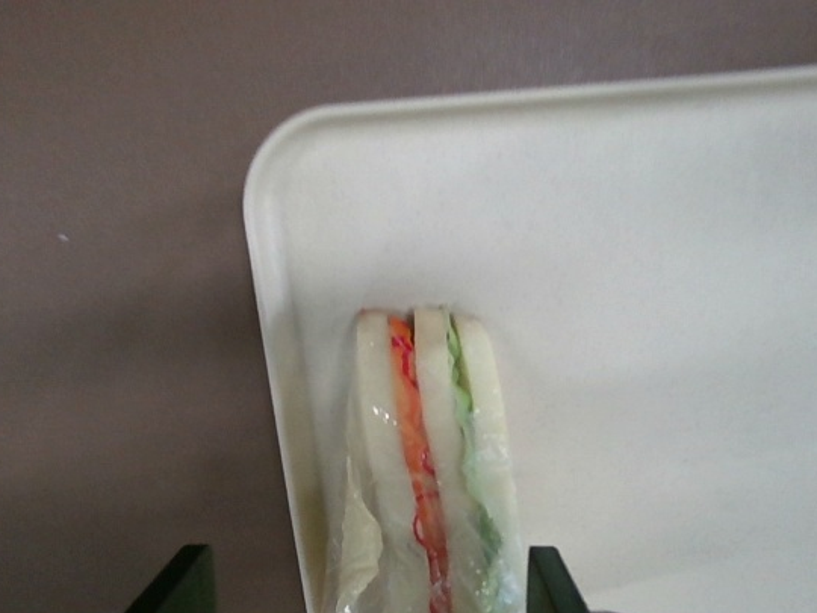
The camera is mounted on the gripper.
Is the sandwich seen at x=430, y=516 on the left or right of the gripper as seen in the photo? From what I can see, right.
